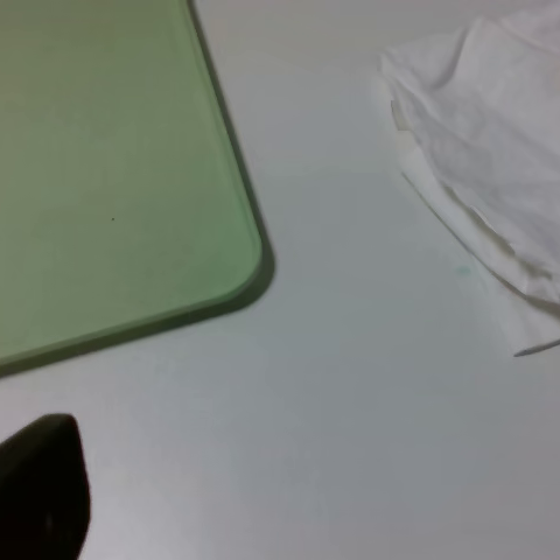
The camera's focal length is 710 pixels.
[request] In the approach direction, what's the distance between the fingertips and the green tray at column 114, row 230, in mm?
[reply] 313 mm
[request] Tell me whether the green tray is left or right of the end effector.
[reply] left
